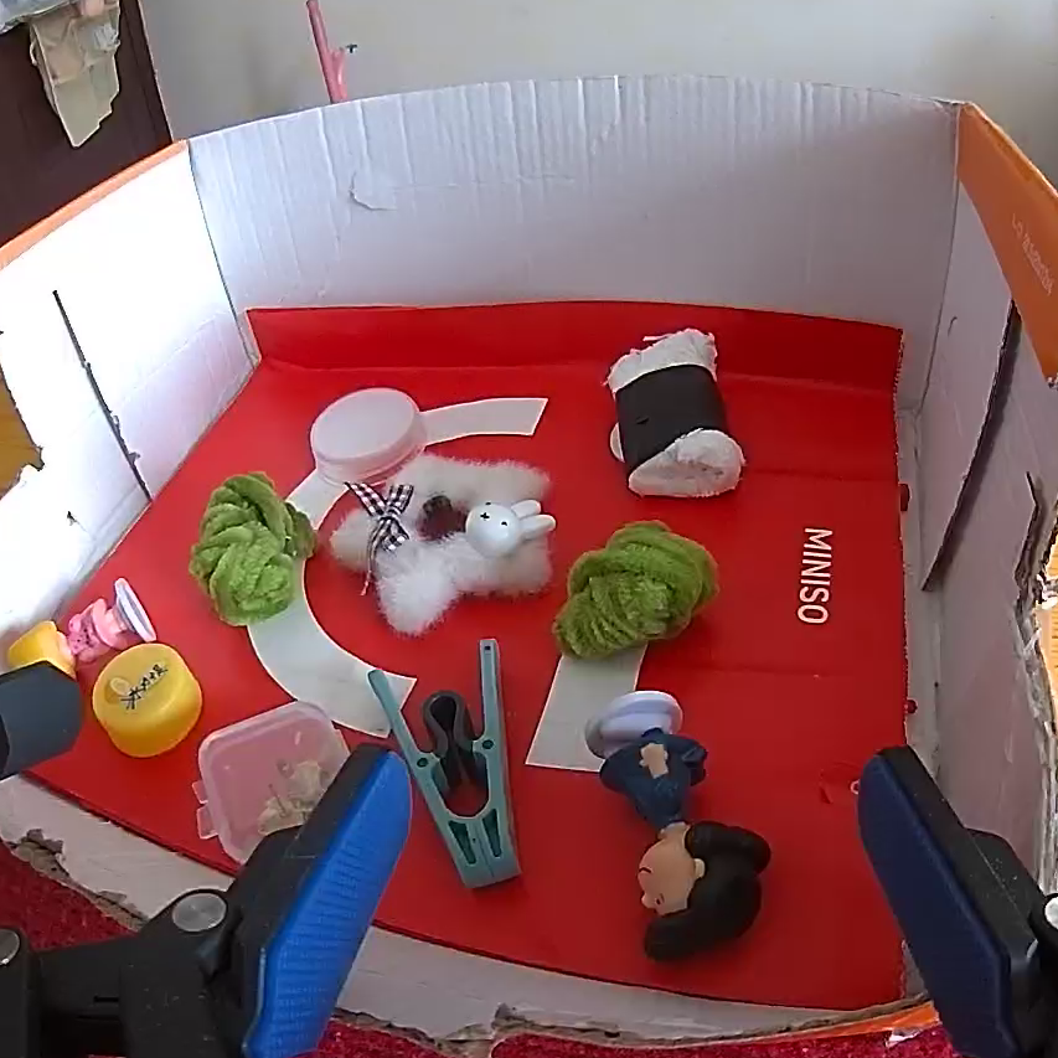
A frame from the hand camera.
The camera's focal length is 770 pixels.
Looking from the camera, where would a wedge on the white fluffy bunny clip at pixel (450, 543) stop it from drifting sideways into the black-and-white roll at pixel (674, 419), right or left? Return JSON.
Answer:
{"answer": "right"}
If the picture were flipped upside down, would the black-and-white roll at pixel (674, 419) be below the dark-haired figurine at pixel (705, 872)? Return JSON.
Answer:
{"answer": "yes"}
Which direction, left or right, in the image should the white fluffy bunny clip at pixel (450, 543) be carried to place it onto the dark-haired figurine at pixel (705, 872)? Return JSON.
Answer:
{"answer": "right"}
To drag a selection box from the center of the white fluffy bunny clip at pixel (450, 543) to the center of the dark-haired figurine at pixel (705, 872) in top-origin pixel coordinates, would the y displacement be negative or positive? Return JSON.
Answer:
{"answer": "positive"}
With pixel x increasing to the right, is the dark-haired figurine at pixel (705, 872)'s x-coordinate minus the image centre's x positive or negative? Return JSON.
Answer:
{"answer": "positive"}
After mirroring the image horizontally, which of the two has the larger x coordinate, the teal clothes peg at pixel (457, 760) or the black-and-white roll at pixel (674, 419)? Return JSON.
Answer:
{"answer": "the teal clothes peg"}
